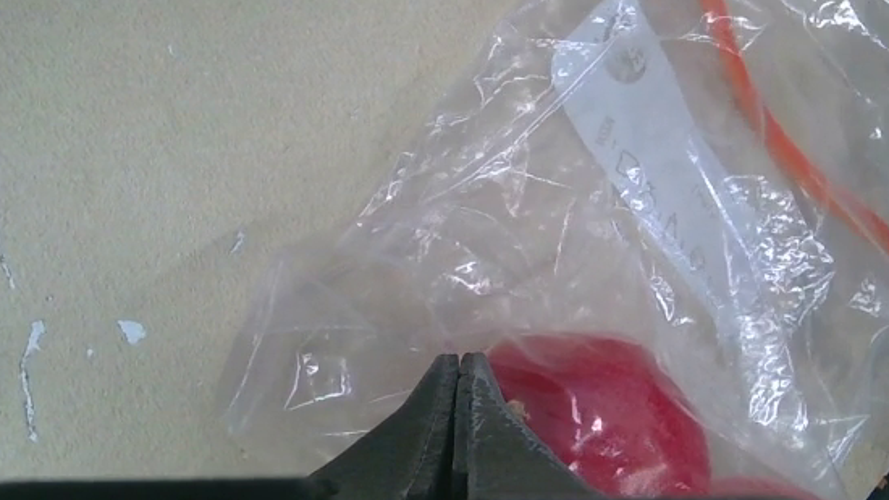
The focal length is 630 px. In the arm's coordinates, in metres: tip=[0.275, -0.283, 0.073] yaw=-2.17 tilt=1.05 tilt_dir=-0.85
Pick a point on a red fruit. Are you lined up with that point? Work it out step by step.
Red fruit: at (595, 397)
Going straight down, the gripper lands at: (394, 367)
Offset right in the picture ≈ 0.033 m
Offset up in the picture ≈ -0.008 m
Picture right, in the arm's axes = (cos(yaw), sin(yaw)) = (cos(-2.17), sin(-2.17)) = (-0.564, -0.826)
Picture up, in the arm's axes = (-sin(yaw), cos(yaw)) = (0.826, -0.564)
Move = offset right × picture right + offset up × picture up = 0.033 × (-0.564, -0.826) + (-0.008) × (0.826, -0.564) = (-0.025, -0.023) m
Goal = tip + move = (0.275, -0.283) + (-0.025, -0.023) = (0.250, -0.306) m
Distance to move = √((-0.025)² + (-0.023)²) = 0.034 m
Lined up (within 0.02 m)? 0.034 ≥ 0.02, so no
